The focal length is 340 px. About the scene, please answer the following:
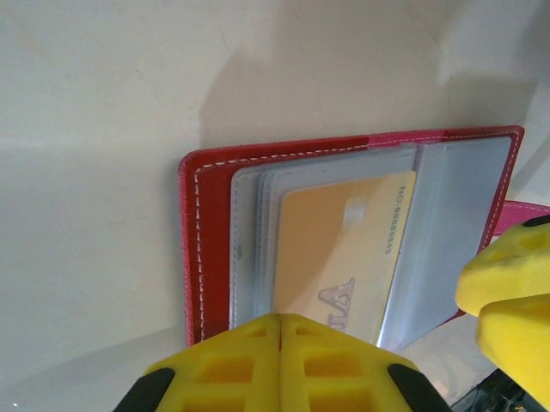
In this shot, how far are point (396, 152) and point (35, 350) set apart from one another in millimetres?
111

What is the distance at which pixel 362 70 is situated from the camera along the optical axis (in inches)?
3.80

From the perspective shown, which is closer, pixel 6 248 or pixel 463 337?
pixel 6 248

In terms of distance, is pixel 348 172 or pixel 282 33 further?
pixel 348 172

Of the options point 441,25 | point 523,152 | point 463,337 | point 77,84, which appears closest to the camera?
point 77,84

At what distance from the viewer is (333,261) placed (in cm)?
11.0

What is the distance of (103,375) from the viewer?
86mm

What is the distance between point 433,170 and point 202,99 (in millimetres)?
93

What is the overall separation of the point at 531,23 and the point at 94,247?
0.178 meters

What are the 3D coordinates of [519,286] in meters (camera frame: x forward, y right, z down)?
(0.109, 0.080, 0.026)

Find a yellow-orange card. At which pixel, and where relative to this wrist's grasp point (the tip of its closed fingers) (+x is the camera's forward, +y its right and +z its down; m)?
(344,249), offset (0.018, 0.021, -0.020)

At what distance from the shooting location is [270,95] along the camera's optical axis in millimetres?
83

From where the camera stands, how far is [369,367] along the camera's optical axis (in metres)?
0.063

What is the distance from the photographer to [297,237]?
96 mm

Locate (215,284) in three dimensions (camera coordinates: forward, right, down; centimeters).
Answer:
(8.8, -1.6, 2.1)

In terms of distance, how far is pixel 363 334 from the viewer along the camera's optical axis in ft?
0.463

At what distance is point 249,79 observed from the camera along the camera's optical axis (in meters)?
0.079

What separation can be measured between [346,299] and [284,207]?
55 mm
